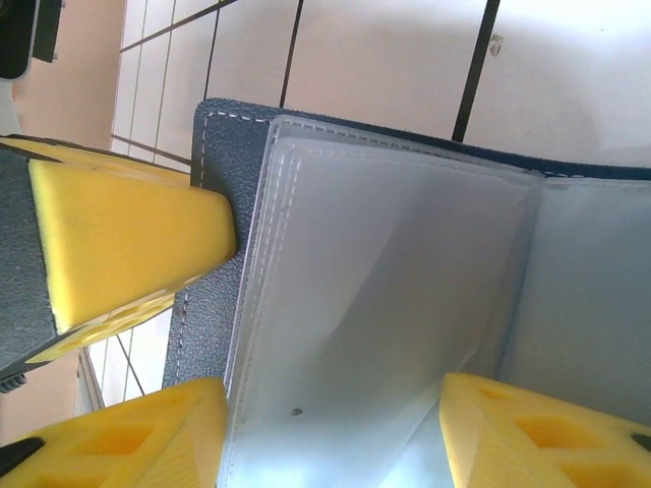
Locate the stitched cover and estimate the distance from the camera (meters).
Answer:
(209,153), 0.091 meters

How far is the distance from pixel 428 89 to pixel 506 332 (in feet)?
0.239

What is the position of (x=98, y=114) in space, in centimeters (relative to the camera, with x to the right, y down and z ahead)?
(-29.8, -17.6, 52.3)

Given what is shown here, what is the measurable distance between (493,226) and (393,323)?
30mm

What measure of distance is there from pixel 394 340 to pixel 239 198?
0.150ft

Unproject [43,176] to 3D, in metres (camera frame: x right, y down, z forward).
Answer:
(-0.054, -0.014, 0.076)

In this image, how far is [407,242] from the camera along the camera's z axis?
7.8cm

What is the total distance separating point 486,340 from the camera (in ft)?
0.322

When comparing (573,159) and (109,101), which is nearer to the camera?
(573,159)

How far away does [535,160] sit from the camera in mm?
94

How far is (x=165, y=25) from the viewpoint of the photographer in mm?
340

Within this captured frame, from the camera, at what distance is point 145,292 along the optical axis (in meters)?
0.083

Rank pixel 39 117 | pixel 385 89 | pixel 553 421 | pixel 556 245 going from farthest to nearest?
pixel 39 117, pixel 385 89, pixel 556 245, pixel 553 421

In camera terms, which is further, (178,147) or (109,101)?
(109,101)

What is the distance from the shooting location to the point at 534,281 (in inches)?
3.68

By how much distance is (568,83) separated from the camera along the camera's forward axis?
0.089 m

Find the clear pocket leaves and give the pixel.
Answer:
[387, 306]

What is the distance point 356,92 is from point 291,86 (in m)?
0.046

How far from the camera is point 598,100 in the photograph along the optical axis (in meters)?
0.085
